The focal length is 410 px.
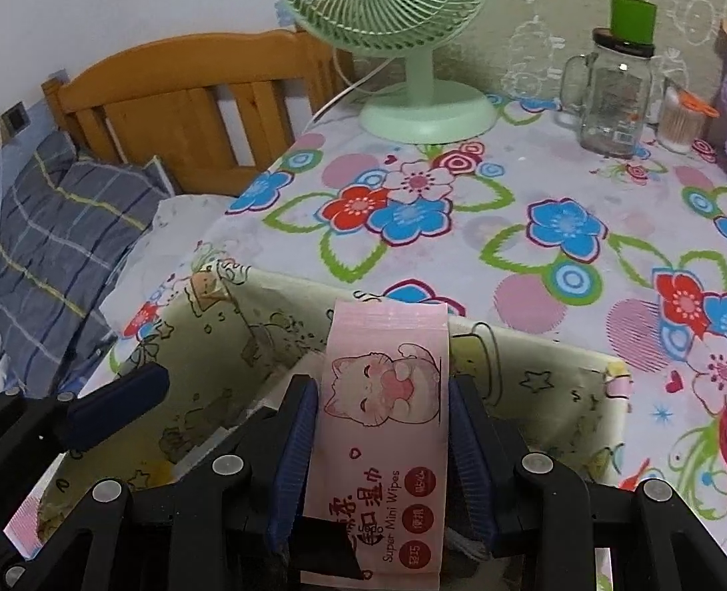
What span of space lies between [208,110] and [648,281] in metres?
0.78

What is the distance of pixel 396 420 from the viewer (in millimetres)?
115

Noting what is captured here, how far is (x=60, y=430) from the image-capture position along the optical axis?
10.8cm

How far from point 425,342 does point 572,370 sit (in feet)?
0.20

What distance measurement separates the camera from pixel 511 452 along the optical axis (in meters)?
0.08

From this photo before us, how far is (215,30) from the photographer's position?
1.938 ft

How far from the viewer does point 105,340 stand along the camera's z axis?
2.270 ft

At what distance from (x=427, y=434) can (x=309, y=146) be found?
16.75 inches

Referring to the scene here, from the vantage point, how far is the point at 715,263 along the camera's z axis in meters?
0.27

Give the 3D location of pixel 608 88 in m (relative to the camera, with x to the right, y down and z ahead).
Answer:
(0.259, -0.218, 0.338)

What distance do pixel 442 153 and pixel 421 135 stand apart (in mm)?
35

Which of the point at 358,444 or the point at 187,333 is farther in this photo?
the point at 187,333

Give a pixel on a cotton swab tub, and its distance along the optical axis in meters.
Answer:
(681, 119), 0.359 meters

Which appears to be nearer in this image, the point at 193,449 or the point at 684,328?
the point at 193,449

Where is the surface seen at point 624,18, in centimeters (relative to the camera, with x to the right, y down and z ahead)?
(26.0, -27.8, 27.9)

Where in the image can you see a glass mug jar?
(610, 92)

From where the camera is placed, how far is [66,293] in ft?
2.16

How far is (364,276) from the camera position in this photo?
1.026 feet

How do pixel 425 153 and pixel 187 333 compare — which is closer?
pixel 187 333
